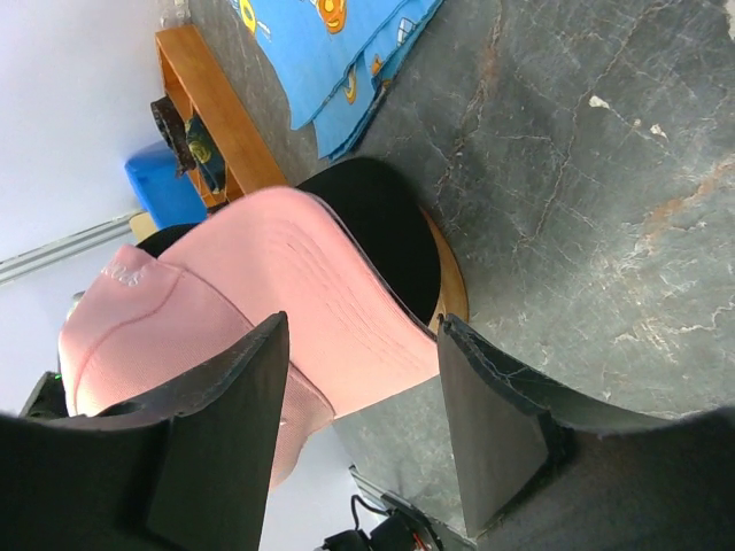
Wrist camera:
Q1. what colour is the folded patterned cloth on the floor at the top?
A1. blue with yellow and orange designs

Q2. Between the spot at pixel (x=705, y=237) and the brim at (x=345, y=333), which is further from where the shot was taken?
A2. brim at (x=345, y=333)

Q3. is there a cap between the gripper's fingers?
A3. yes, there's a cap between them.

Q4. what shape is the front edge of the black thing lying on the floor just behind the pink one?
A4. it's rounded, like a smooth curve.

